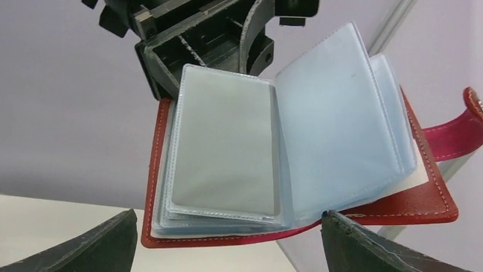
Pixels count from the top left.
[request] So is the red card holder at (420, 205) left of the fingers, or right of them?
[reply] right
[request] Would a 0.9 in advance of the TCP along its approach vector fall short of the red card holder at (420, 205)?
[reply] no
